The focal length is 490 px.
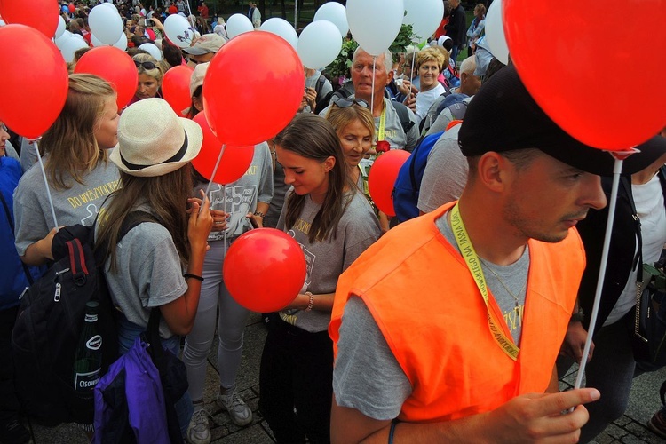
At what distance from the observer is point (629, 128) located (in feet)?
3.27

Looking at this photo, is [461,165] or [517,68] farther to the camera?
[461,165]

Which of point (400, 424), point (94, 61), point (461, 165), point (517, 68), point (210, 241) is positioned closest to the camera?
point (517, 68)

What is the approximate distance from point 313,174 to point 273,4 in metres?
38.4

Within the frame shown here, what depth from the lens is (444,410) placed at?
1.28 metres

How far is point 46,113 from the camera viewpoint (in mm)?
2373

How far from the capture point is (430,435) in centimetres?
127

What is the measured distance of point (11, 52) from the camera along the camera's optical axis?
2371 millimetres

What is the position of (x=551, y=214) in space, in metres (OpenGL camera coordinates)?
(0.53, 0.02, -1.20)

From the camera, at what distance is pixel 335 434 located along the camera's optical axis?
54.6 inches

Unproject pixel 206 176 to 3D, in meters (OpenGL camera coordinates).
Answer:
(-0.70, 0.25, -2.72)

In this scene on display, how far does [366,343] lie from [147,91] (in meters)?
4.44

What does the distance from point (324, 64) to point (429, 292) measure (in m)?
4.50

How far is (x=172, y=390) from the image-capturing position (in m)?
2.00

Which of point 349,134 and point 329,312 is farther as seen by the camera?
point 349,134

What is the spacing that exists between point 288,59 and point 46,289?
4.57 feet

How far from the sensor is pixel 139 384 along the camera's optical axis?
6.28 feet

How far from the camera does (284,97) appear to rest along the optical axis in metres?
2.19

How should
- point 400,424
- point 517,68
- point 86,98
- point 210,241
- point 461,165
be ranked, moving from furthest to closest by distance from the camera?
point 210,241
point 86,98
point 461,165
point 400,424
point 517,68

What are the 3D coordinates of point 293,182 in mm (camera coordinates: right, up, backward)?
(-196, 196, -2439)

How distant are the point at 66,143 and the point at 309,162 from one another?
4.04 feet

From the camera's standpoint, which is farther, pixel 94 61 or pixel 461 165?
pixel 94 61

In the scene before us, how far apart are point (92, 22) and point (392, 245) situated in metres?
7.16
